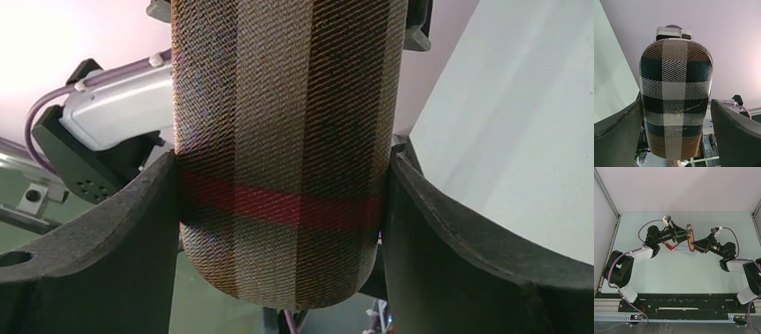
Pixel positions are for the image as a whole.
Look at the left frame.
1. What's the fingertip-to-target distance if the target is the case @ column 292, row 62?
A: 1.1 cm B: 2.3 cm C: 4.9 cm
C: 4.9 cm
